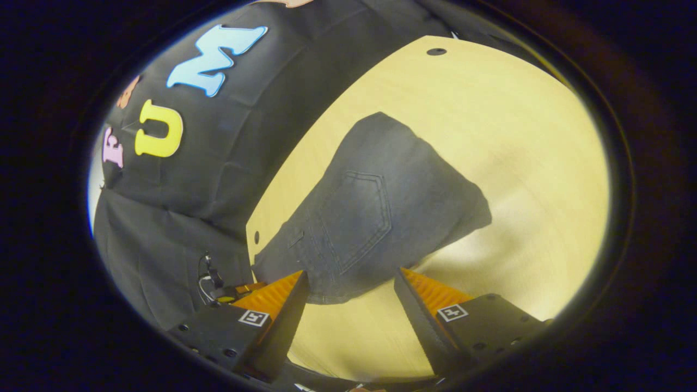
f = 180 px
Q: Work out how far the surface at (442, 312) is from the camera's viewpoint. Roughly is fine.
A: approximately 3 inches
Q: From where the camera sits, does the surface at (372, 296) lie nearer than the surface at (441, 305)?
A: nope
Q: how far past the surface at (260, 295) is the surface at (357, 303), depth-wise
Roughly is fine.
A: approximately 6 inches
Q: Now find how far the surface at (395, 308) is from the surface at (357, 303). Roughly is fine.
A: approximately 3 inches
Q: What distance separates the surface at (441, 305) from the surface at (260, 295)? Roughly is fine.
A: approximately 5 inches
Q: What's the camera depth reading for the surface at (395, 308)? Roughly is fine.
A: approximately 8 inches
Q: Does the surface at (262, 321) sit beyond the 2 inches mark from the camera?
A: yep
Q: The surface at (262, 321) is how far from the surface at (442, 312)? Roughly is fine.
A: approximately 4 inches
